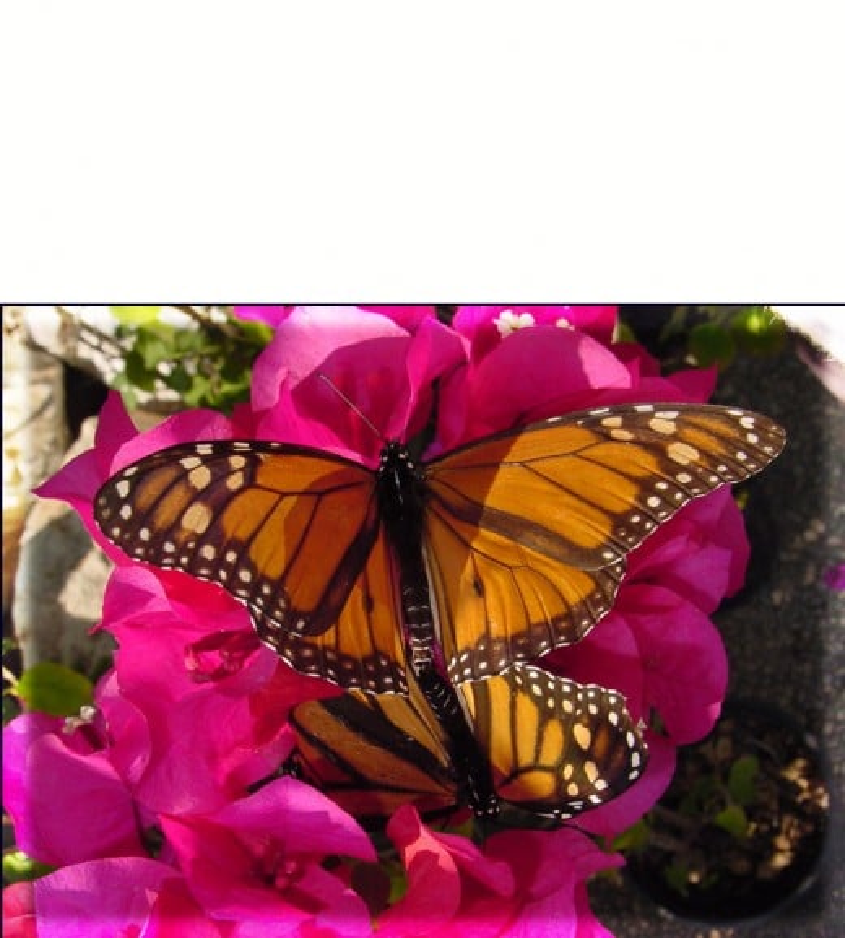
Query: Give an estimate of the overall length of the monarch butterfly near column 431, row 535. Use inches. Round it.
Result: Roughly 4 inches.
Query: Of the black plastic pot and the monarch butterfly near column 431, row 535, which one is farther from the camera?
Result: The black plastic pot is deeper.
